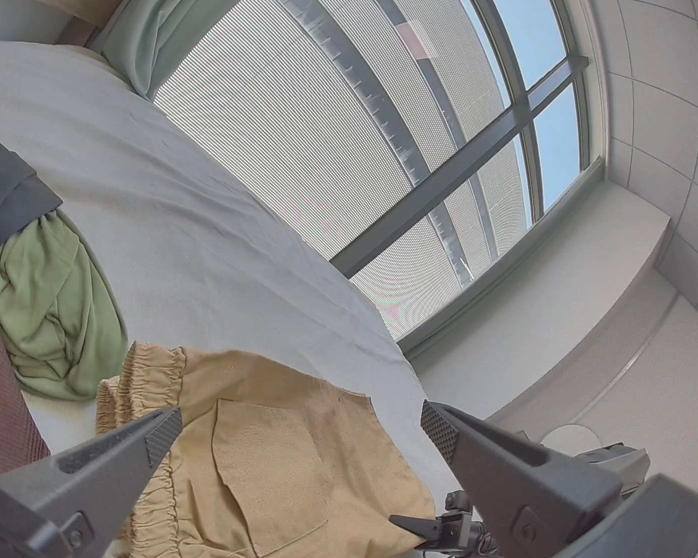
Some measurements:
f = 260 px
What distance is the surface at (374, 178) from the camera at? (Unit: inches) Close to 53.9 inches.
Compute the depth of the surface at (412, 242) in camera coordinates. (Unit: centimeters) Close to 162.2 centimeters.
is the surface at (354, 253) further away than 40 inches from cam Yes
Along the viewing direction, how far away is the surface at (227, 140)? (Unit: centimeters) The camera is 91.5 centimeters from the surface at (227, 140).
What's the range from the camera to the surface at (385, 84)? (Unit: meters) 1.054 meters from the camera.
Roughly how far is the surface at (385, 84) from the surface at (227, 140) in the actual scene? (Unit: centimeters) It's about 77.6 centimeters.
